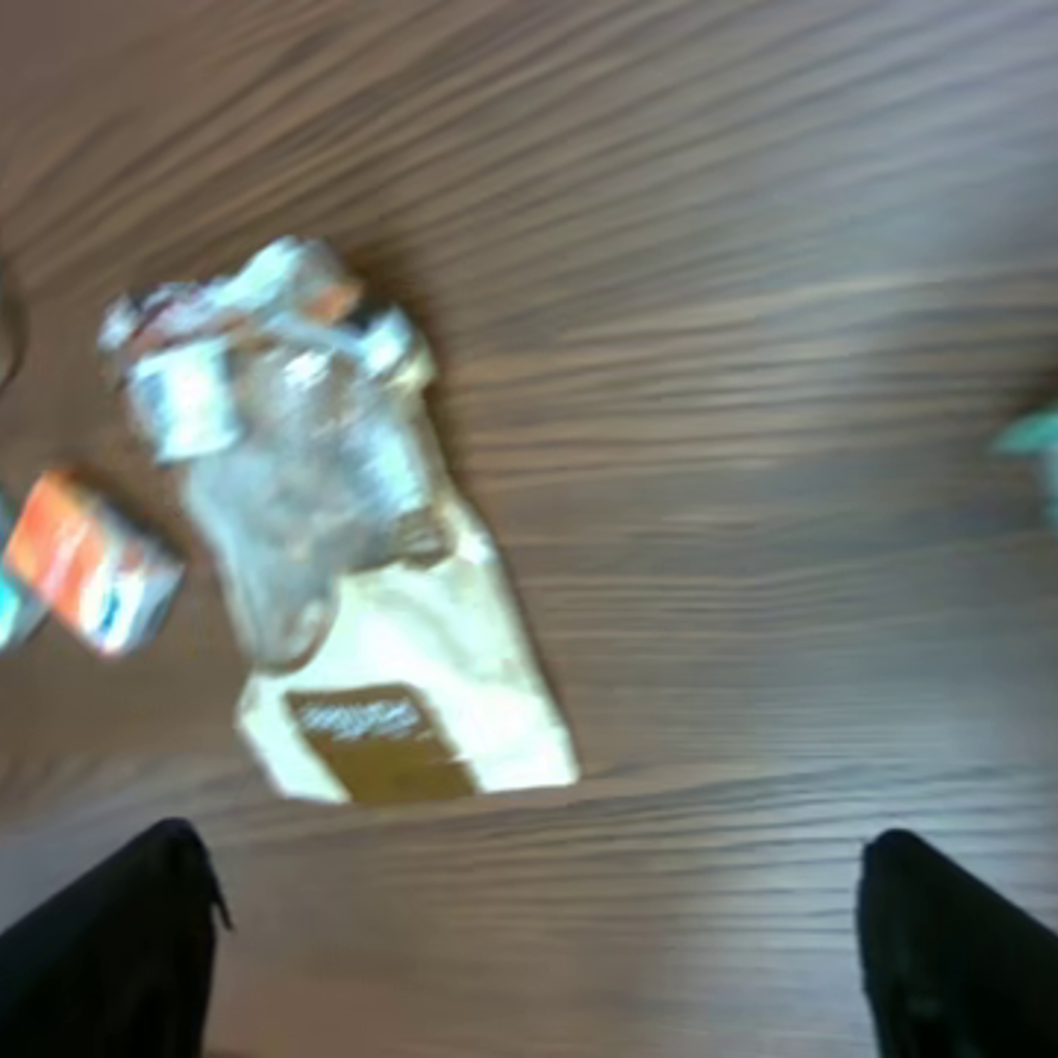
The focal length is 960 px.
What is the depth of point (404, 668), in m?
0.359
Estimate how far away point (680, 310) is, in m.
0.307
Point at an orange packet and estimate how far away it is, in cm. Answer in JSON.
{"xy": [86, 559], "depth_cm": 41.2}
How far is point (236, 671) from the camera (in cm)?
43.6
